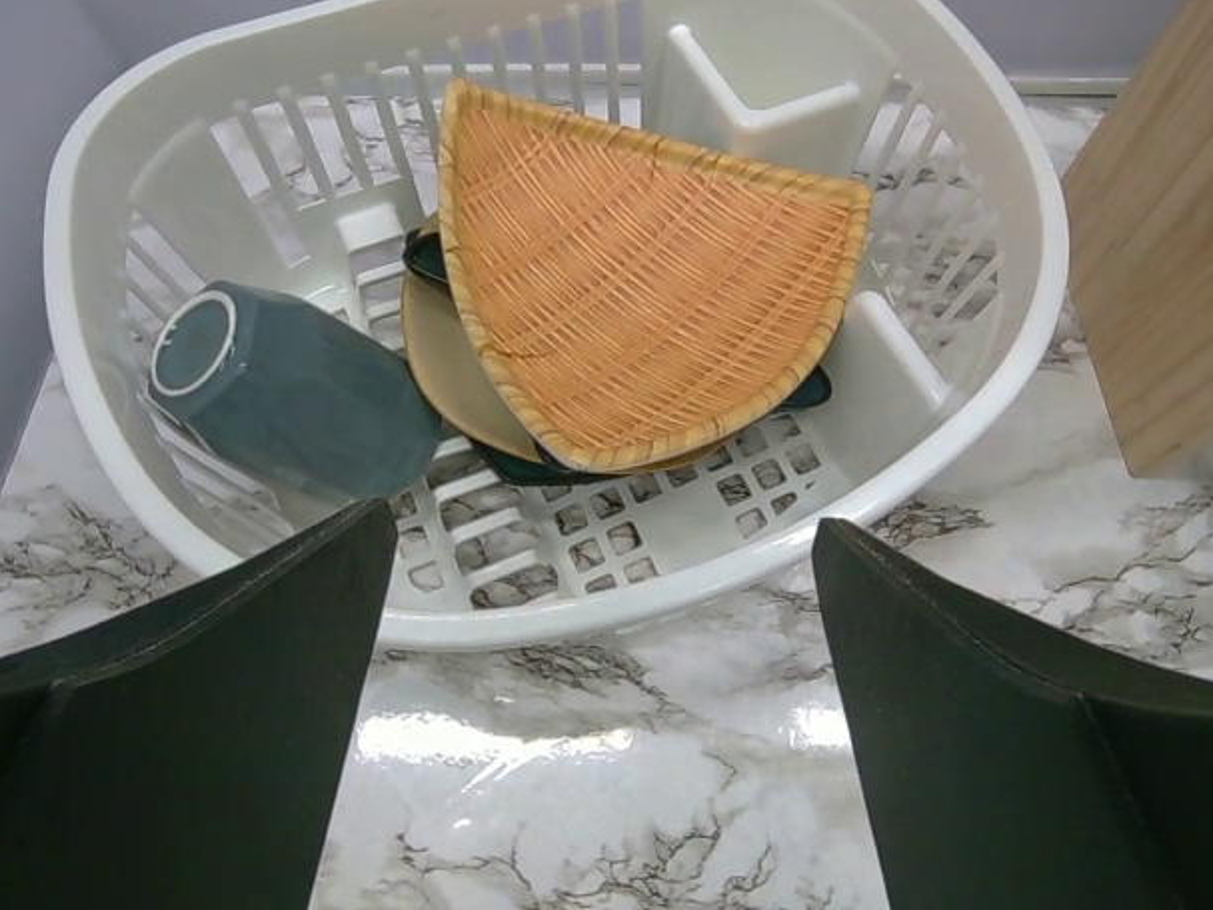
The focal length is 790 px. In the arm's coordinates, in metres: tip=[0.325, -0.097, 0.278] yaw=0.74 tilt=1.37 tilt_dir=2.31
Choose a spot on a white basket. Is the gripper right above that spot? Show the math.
White basket: pixel (232, 161)
Going straight down, the gripper lands at: (606, 731)
Error right in the picture ~ -0.201 m
Error up in the picture ~ 0.271 m
Picture right, in the arm's axes = (cos(yaw), sin(yaw)) = (cos(0.74), sin(0.74)) = (0.738, 0.674)
Picture up, in the arm's axes = (-sin(yaw), cos(yaw)) = (-0.674, 0.738)
Move = error right * picture right + error up * picture up = -0.201 * (0.738, 0.674) + 0.271 * (-0.674, 0.738) = (-0.331, 0.065) m
Goal = tip + move = (0.325, -0.097) + (-0.331, 0.065) = (-0.006, -0.032) m
Length of the move = sqrt((-0.331)**2 + 0.065**2) = 0.337 m
Lined up (within 0.02 m)? 0.337 >= 0.02, so no
